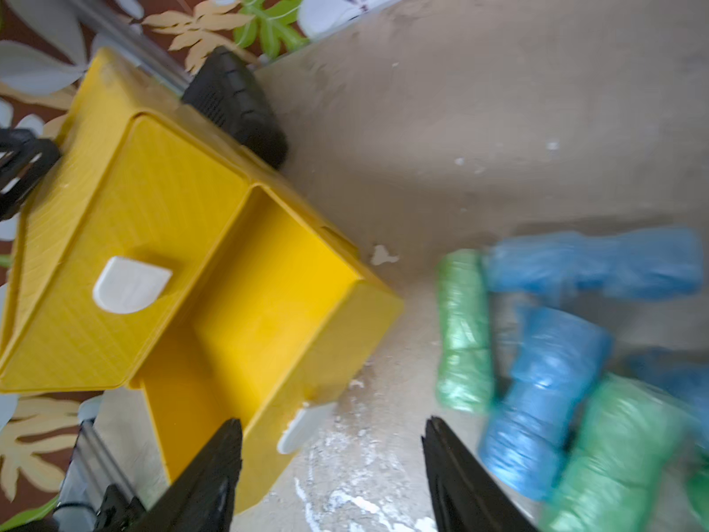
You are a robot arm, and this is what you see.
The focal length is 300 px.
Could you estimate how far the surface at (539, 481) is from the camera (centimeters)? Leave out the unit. 18.1
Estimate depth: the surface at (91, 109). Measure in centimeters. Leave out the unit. 20.5
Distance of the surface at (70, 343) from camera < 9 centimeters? No.
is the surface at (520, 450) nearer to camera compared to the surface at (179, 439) Yes.
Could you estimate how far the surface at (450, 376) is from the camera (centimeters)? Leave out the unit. 21.0
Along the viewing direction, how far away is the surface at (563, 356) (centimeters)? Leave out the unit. 18.6
